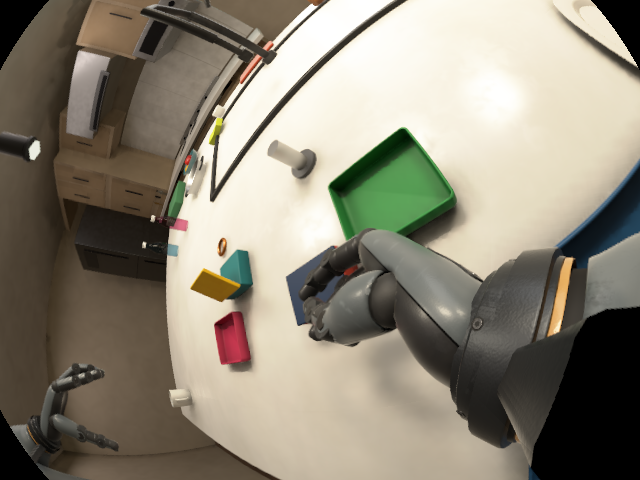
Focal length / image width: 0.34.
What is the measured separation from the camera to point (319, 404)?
257 millimetres

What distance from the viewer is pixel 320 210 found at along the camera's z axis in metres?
0.324

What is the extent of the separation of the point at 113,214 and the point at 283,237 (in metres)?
3.874

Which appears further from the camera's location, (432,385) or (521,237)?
(432,385)

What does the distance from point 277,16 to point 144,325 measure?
5666mm

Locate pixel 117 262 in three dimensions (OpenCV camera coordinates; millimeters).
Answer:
(-3279, 364, 2444)

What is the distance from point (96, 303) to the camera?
2.470 m

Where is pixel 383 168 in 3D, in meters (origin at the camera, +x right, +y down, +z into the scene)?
(0.080, -0.090, 0.256)

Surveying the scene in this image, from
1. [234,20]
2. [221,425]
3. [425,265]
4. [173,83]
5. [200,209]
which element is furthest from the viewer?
[173,83]

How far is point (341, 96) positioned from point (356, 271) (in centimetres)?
33.7

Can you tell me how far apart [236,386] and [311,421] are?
0.856 feet

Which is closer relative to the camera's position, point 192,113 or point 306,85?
point 306,85

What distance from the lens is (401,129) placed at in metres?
0.221

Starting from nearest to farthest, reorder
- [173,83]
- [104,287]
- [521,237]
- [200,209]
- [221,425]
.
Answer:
[521,237]
[221,425]
[200,209]
[173,83]
[104,287]

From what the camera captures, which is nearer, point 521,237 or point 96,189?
point 521,237

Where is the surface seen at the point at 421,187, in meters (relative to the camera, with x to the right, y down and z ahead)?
(0.112, -0.058, 0.218)

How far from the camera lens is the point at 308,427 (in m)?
0.260

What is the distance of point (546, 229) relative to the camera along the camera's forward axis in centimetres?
12.1

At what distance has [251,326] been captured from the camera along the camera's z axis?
404mm

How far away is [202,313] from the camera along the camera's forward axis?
2.056 feet

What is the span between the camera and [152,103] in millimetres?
1943

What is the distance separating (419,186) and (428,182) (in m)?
0.011

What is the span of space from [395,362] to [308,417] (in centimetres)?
18.7
